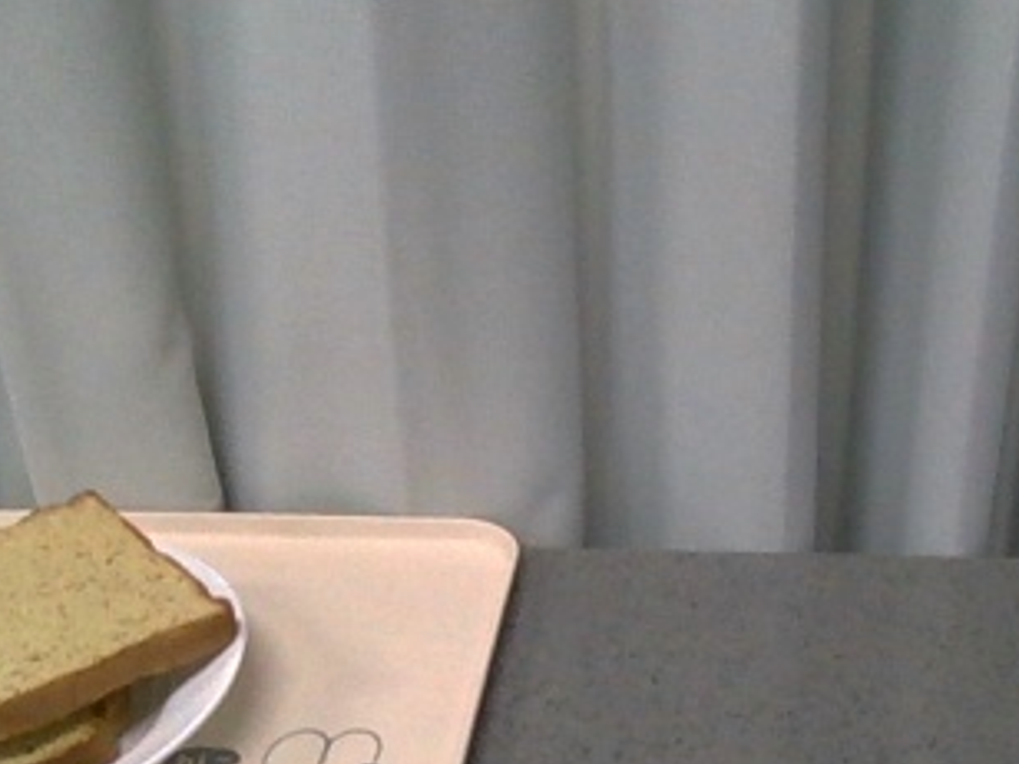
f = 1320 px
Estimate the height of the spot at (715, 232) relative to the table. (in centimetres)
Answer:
Its height is 17.1 cm.
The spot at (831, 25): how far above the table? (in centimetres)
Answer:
Its height is 26.0 cm.
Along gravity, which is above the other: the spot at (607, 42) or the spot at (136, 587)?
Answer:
The spot at (607, 42) is higher.
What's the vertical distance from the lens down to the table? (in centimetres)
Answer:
It's 34.8 cm up.
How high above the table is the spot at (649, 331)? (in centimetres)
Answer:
Its height is 11.9 cm.
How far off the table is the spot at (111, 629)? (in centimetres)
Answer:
It's 7.4 cm up.
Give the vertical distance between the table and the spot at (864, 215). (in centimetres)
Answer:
Its height is 17.2 cm.
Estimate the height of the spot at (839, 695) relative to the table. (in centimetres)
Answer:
Its height is 0.0 cm.
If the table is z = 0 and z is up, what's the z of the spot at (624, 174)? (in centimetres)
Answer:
Its height is 19.5 cm.
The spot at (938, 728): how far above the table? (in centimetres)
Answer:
It's 0.0 cm up.
